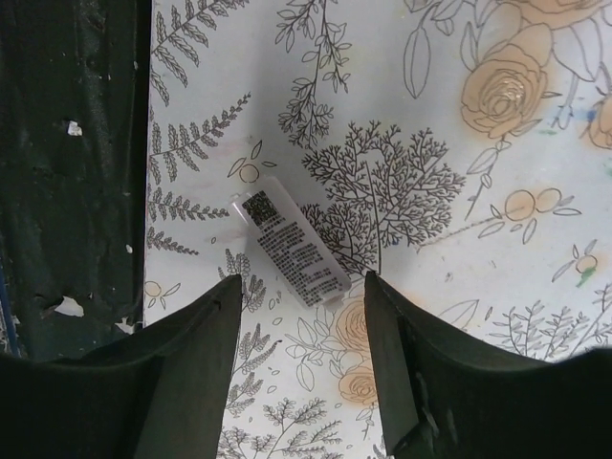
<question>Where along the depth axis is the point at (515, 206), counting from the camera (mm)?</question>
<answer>140 millimetres</answer>
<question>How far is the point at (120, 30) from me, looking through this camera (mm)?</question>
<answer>120 millimetres</answer>
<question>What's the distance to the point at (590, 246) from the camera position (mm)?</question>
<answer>147 millimetres</answer>
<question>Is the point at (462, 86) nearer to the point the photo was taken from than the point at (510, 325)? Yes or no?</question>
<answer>yes</answer>
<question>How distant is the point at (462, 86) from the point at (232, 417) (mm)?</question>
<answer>198 millimetres</answer>
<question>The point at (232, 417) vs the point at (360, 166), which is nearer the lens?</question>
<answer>the point at (360, 166)</answer>
